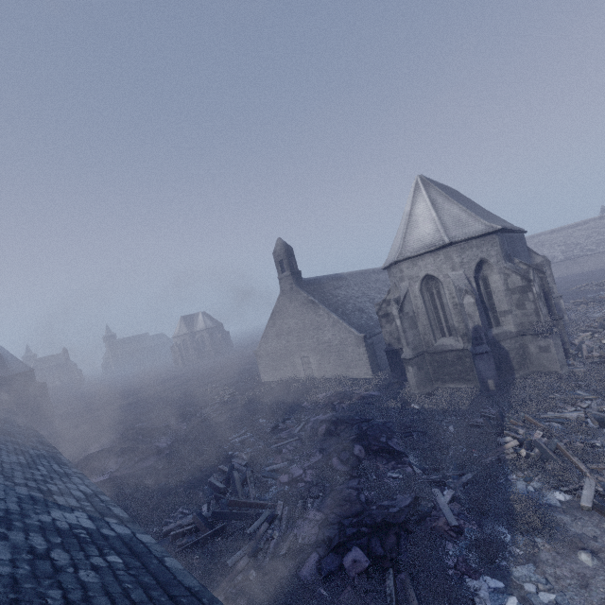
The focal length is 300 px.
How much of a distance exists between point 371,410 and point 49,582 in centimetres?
1435

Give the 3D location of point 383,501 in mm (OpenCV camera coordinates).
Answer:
(2392, 5889, 8953)

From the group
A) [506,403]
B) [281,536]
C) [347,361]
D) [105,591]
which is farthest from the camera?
[347,361]

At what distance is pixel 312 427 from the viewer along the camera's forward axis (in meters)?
15.1

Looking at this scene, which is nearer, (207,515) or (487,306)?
(207,515)

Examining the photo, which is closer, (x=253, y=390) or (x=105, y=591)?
(x=105, y=591)

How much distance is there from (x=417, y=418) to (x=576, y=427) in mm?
5199

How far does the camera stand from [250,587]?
713cm

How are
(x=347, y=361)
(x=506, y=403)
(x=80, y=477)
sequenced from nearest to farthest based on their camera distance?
1. (x=80, y=477)
2. (x=506, y=403)
3. (x=347, y=361)

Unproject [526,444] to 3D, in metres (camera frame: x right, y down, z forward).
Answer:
(6.99, 4.45, 9.45)

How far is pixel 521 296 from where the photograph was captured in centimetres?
1484

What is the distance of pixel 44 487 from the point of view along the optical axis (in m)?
6.79

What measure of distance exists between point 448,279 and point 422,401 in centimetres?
629

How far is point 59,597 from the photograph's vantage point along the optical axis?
292cm

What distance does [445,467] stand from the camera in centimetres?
968

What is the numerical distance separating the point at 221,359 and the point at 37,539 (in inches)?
2550

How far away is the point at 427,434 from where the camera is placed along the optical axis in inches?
471

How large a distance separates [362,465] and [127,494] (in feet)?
33.6

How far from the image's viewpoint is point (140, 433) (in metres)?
21.3

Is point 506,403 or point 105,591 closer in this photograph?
point 105,591

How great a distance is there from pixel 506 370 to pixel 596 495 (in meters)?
8.17

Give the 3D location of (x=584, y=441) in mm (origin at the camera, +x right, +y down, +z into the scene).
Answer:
(8592, 4246, 9211)

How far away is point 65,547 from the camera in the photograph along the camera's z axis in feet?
13.3
